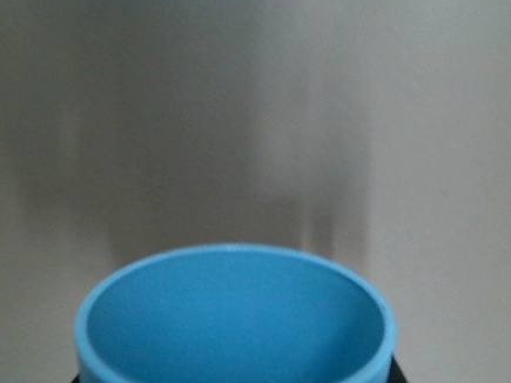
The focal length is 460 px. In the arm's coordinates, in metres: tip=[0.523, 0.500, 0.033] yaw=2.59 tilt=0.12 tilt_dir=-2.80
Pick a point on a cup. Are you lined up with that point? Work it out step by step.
Cup: at (235, 361)
Spot straight below the gripper: (245, 362)
Gap right in the image ≈ -0.003 m
Gap up in the image ≈ 0.005 m
Image right, in the arm's axes = (cos(yaw), sin(yaw)) = (cos(2.59), sin(2.59)) = (-0.852, 0.524)
Image up, in the arm's axes = (-sin(yaw), cos(yaw)) = (-0.524, -0.852)
Move = gap right · image right + gap up · image up = -0.003 · (-0.852, 0.524) + 0.005 · (-0.524, -0.852) = (0.000, -0.006) m
New position = tip + move = (0.523, 0.500) + (0.000, -0.006) = (0.523, 0.494) m
Length of the move = √(0.000² + (-0.006)²) = 0.006 m
Lined up (within 0.02 m)? 0.006 < 0.02, so yes
